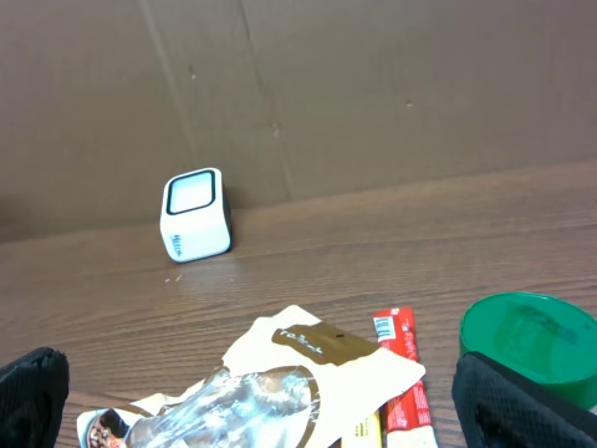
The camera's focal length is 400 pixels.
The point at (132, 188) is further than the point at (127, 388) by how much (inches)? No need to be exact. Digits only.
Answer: 14
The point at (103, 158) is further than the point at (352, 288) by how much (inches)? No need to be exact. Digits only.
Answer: 10
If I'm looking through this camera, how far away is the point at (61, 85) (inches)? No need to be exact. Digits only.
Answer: 25
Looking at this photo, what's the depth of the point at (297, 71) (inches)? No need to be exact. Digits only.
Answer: 22
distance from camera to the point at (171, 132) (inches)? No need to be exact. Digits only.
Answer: 25
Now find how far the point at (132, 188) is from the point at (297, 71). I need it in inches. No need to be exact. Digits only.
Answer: 14
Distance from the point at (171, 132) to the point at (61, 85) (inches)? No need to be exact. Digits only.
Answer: 8
